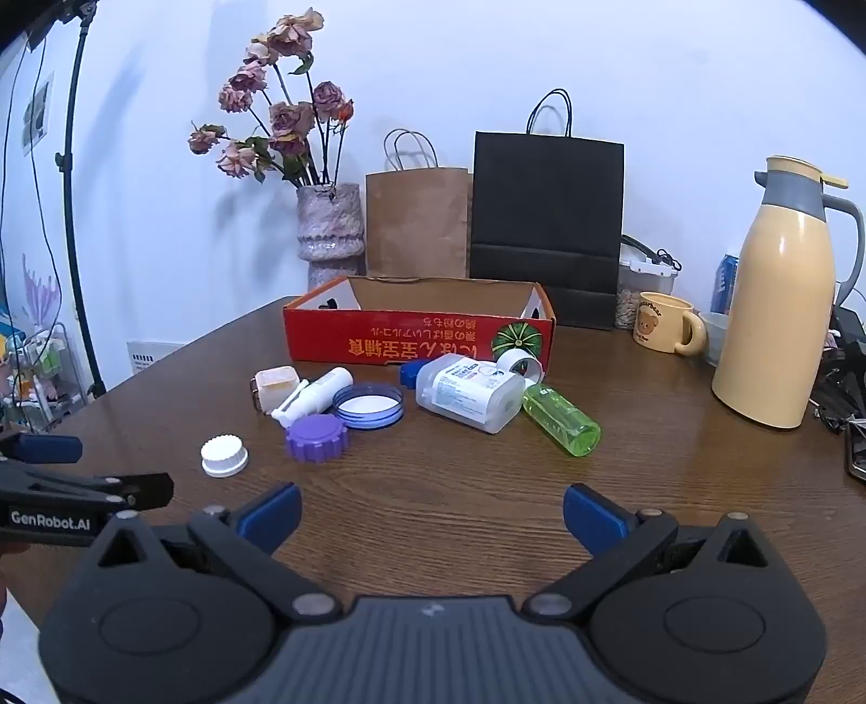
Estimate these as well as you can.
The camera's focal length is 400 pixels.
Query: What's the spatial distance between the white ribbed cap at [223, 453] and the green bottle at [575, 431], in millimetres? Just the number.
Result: 287
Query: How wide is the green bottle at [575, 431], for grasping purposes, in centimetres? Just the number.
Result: 3.2
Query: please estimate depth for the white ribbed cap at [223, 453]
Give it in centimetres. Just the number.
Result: 29.3
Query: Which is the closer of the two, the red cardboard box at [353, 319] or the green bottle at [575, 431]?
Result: green bottle
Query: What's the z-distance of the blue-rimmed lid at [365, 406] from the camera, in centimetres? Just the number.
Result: 39.0
